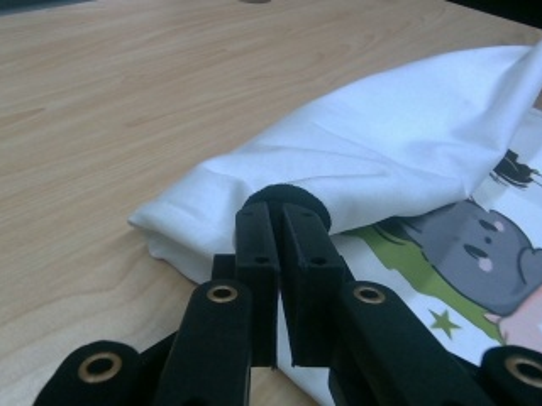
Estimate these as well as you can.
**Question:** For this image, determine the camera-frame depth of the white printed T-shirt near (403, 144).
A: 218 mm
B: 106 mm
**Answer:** A

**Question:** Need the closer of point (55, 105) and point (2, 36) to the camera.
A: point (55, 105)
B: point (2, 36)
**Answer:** A

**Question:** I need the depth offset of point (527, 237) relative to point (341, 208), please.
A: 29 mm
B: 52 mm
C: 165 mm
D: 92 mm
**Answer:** B

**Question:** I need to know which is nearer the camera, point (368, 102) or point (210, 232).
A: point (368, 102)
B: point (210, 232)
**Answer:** B

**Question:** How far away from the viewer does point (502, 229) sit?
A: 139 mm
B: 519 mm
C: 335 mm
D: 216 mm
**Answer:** D

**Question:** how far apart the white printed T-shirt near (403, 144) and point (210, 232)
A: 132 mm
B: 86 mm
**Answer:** A

